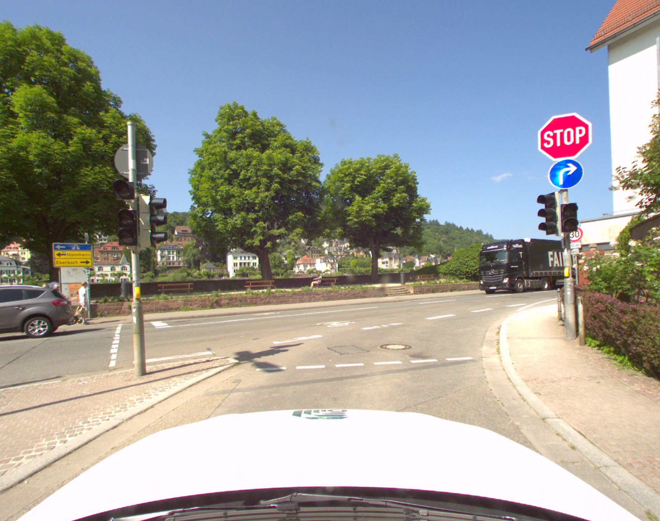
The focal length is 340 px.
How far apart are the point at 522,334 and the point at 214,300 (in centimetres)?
1554

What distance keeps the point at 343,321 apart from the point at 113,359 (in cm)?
705

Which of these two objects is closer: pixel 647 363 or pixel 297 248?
pixel 647 363

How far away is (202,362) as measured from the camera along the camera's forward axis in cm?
605

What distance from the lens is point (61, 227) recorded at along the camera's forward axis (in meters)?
23.0

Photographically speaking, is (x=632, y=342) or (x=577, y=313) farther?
(x=577, y=313)

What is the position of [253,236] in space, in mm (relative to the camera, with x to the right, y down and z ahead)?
(-6478, -1981, 28050)

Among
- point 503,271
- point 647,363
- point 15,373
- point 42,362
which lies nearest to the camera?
point 647,363

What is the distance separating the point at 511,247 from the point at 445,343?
2033 centimetres

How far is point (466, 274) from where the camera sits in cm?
3326

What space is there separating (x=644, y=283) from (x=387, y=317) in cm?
761

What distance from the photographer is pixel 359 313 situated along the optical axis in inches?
549

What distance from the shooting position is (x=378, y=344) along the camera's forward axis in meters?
7.83

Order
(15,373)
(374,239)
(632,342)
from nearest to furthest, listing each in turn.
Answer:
1. (632,342)
2. (15,373)
3. (374,239)

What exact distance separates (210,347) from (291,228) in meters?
18.6

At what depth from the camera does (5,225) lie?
54.4 feet

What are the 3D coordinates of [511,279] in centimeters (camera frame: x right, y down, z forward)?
(1281, 139, 2441)

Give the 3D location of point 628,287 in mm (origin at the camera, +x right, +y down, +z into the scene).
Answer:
(5303, 492, 6229)

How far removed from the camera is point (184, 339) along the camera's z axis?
8771 mm

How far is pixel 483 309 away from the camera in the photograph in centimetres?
1436

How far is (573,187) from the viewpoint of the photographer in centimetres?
717

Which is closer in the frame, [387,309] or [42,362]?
[42,362]

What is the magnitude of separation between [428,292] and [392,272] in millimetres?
9340
